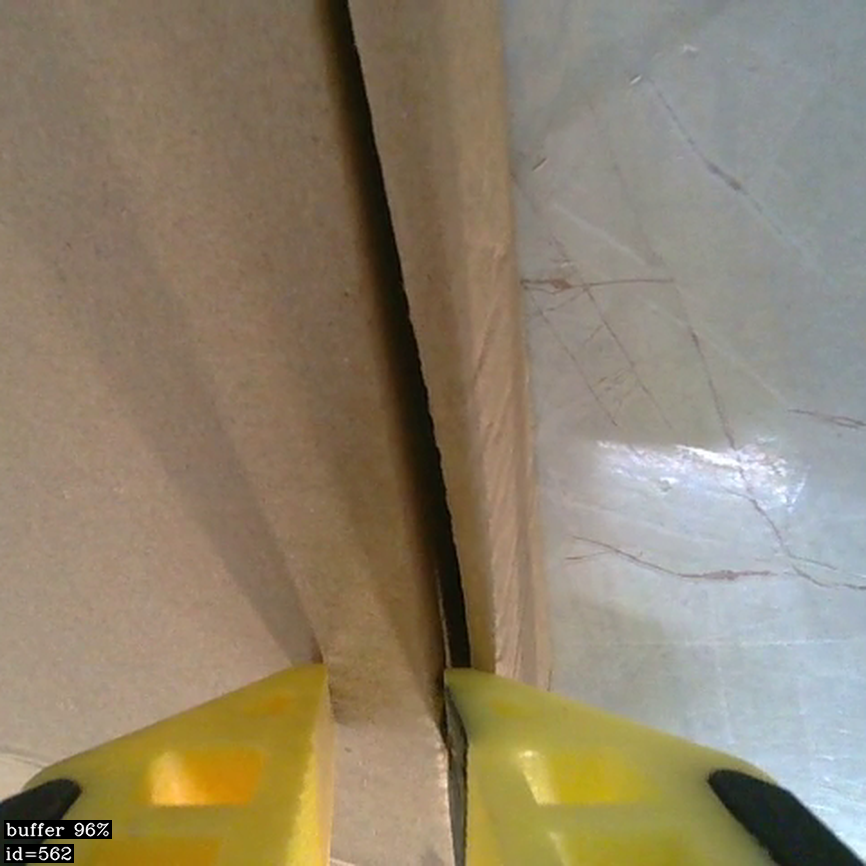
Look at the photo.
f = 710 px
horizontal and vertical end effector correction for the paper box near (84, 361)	left: 1.9 in, then up: 1.3 in
